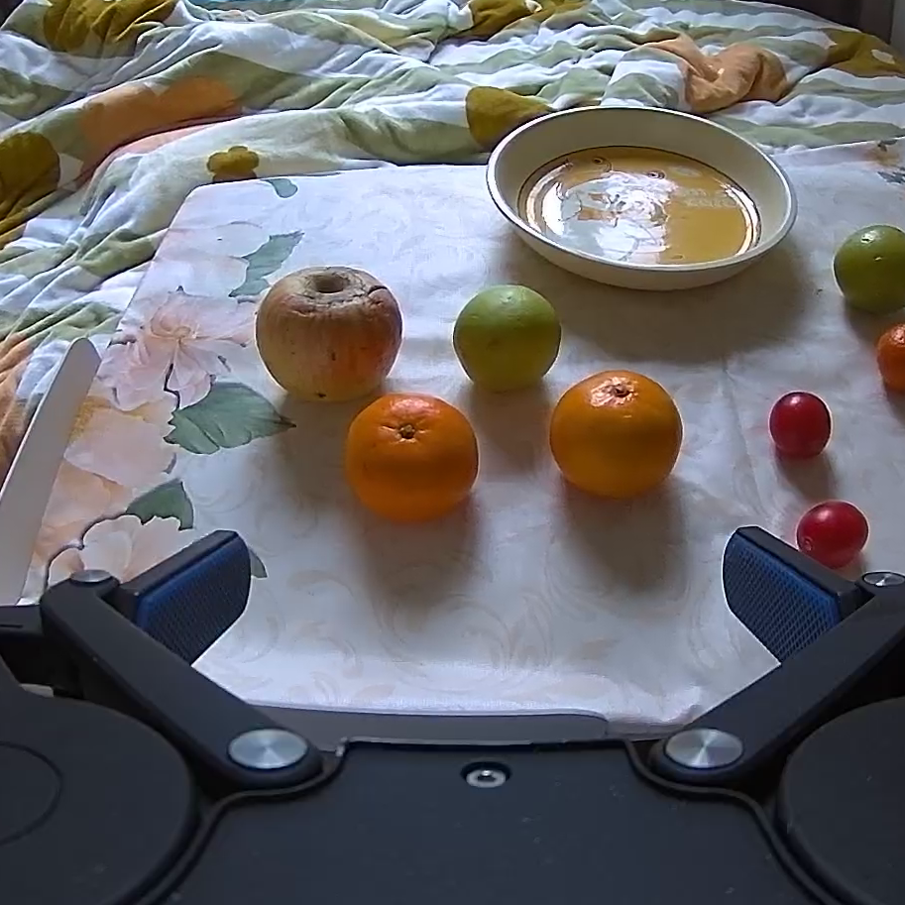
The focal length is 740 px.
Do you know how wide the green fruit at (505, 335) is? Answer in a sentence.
The real width of the green fruit at (505, 335) is roughly 5.1 cm.
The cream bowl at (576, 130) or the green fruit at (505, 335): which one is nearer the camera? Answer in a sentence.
Of the cream bowl at (576, 130) and the green fruit at (505, 335), nearest the camera position is the green fruit.
